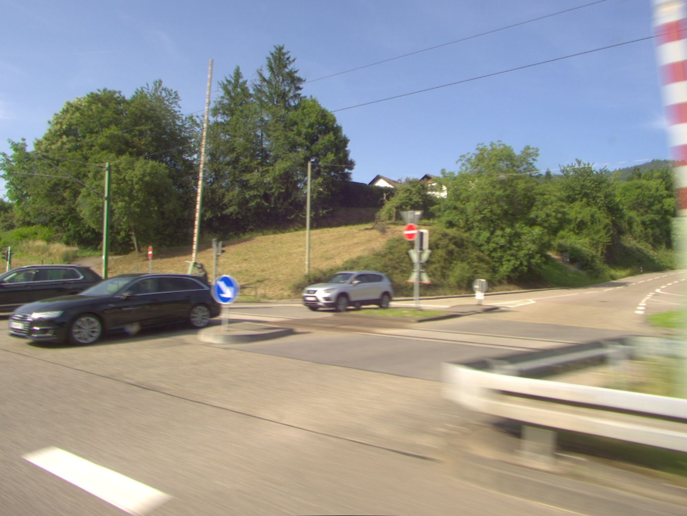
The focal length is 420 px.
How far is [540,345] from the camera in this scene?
9.04 meters

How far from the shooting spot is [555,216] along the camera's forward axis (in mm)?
40872

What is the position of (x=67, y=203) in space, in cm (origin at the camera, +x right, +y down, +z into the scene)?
(-2731, -515, 4176)

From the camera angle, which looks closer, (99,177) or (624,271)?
(99,177)

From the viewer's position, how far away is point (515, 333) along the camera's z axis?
11132mm

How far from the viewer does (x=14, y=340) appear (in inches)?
354

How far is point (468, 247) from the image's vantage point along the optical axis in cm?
3986

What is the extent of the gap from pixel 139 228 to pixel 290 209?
603 inches

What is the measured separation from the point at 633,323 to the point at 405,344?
12.1 m

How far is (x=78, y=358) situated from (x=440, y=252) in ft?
105

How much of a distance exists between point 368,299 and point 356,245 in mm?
17932

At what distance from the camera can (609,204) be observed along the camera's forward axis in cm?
6808

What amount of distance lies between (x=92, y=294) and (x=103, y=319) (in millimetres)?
713

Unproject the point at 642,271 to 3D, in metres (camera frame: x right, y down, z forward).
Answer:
(53.54, 2.33, 75.28)

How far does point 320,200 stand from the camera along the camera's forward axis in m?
46.0

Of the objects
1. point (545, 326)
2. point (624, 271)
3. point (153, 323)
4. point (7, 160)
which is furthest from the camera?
point (624, 271)

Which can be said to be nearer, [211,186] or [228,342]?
[228,342]

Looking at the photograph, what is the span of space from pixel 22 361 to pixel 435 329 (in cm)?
897

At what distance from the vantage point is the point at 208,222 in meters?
48.3

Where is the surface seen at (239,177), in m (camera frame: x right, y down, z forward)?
(-11.25, -8.34, 45.93)

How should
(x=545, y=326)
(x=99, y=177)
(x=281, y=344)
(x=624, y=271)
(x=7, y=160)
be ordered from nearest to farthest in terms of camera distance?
(x=281, y=344), (x=545, y=326), (x=99, y=177), (x=7, y=160), (x=624, y=271)

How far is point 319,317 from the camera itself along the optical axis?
45.7 feet

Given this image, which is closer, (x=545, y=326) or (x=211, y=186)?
(x=545, y=326)
